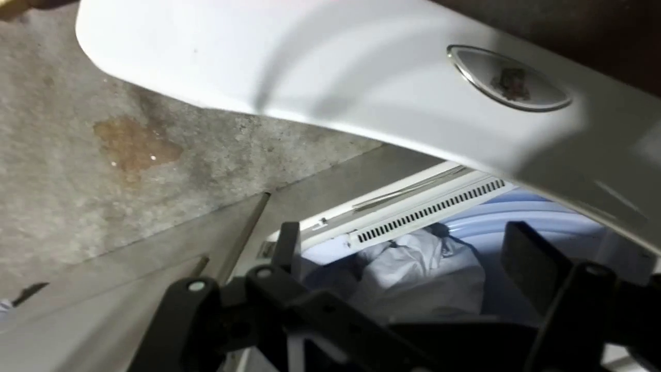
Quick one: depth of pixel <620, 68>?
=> 108.2 centimetres
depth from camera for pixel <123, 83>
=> 105.4 centimetres
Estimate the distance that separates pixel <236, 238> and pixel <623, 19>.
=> 118.0 centimetres
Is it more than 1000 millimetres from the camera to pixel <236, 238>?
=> No
